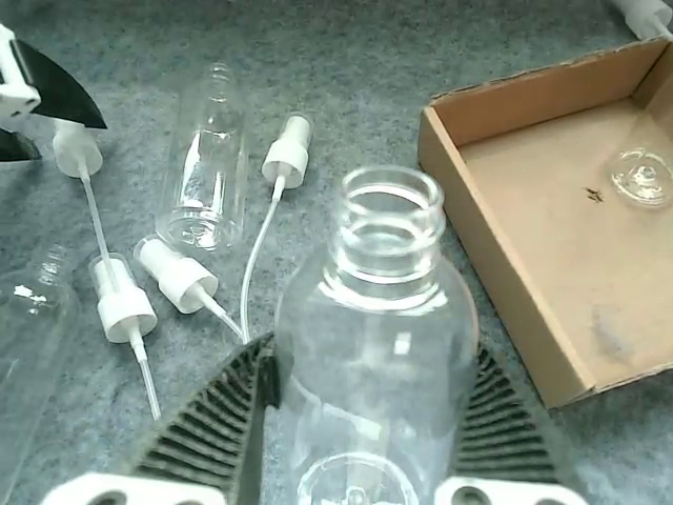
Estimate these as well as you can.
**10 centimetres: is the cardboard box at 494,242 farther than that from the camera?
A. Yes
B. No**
A.

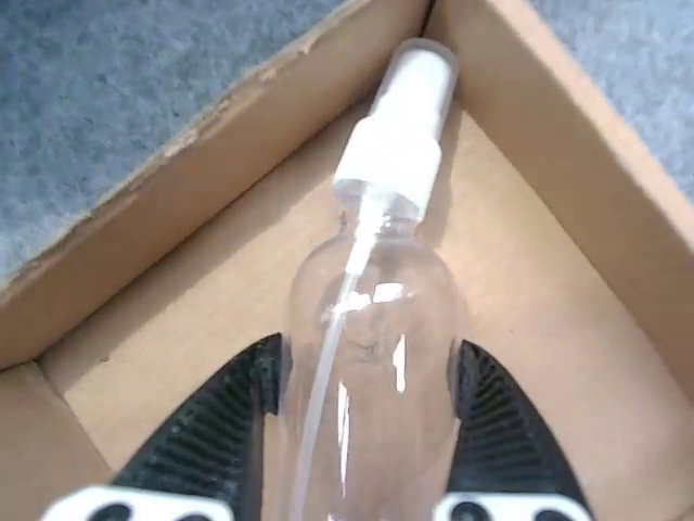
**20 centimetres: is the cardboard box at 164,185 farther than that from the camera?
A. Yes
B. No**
B.

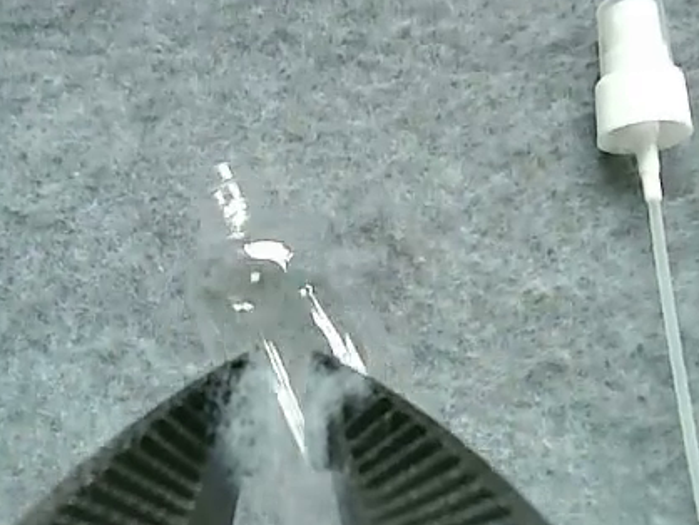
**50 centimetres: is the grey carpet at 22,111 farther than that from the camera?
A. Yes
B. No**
B.

